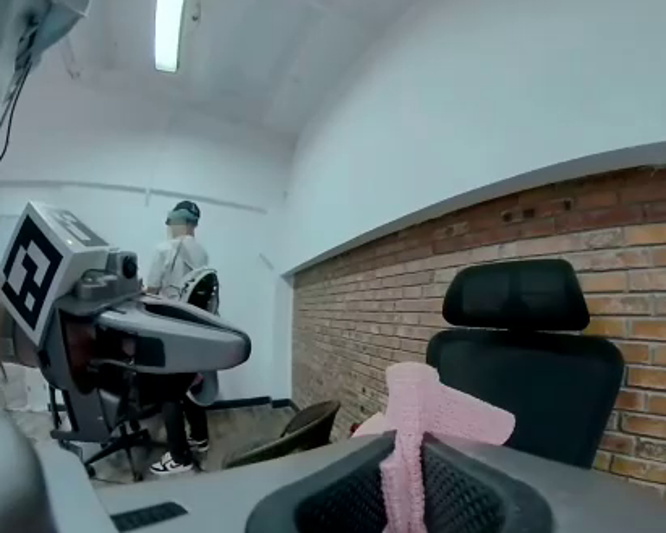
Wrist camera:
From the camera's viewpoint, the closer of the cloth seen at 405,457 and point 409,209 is the cloth seen at 405,457.
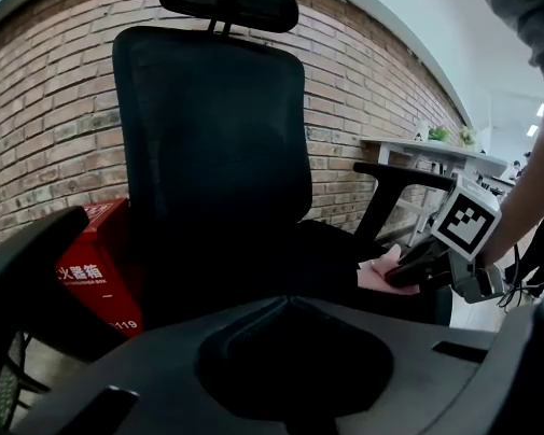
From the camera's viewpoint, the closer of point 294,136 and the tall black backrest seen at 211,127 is the tall black backrest seen at 211,127.
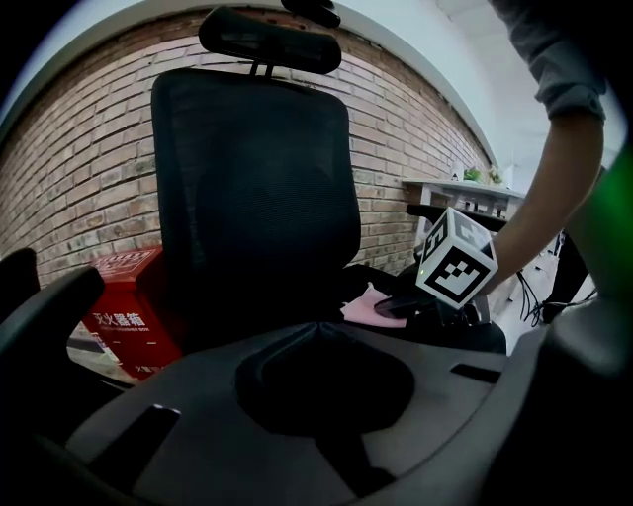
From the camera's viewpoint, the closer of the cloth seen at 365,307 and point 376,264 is the cloth seen at 365,307.
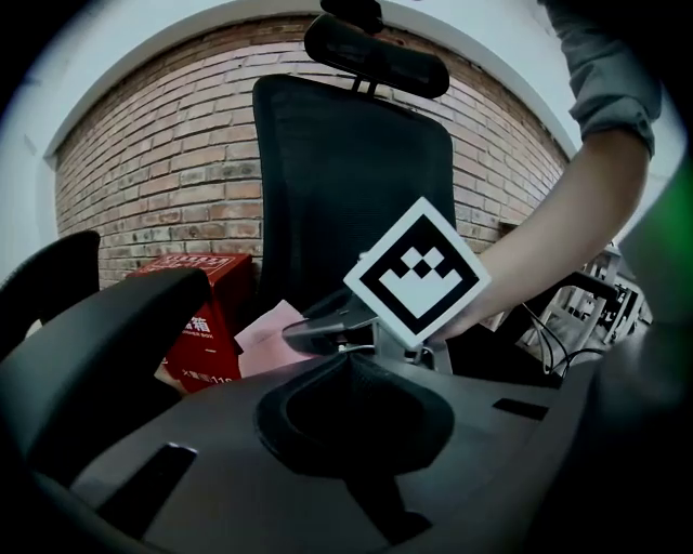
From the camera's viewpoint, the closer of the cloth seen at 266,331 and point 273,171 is the cloth seen at 266,331.
